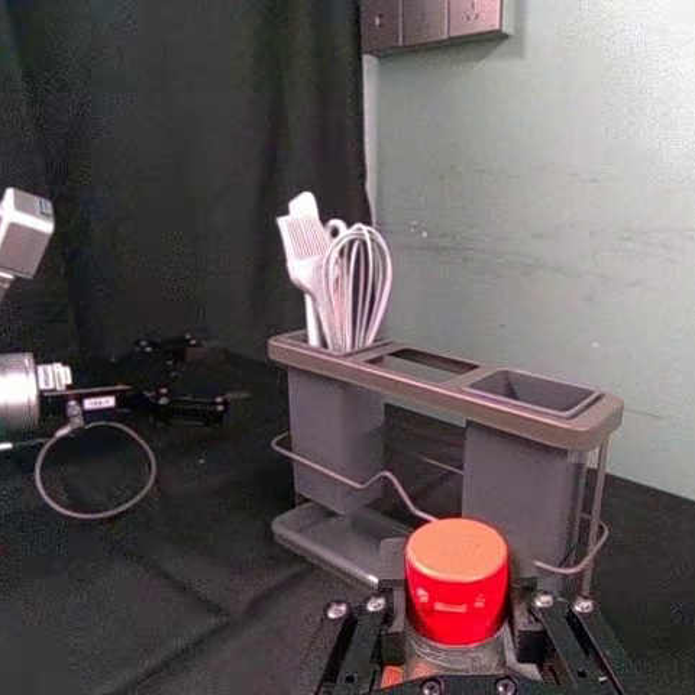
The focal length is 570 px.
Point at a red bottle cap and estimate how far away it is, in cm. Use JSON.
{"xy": [452, 616], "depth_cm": 13.5}
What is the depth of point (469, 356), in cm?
97.5
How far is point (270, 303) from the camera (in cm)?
98.5
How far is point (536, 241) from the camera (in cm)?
85.5
